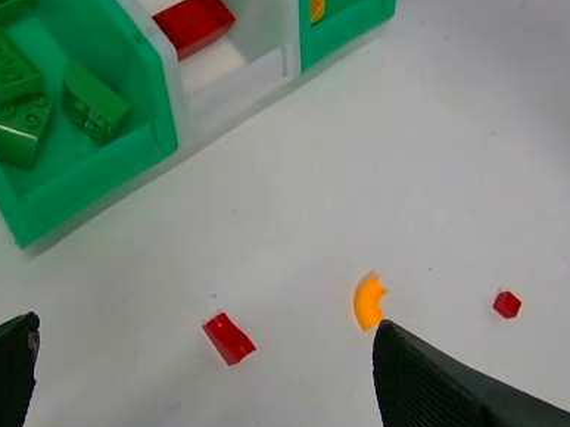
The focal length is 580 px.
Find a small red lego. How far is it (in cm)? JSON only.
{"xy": [230, 340], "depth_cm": 37.0}
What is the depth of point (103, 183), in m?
0.346
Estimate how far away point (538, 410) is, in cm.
8.8
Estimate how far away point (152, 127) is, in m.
0.355
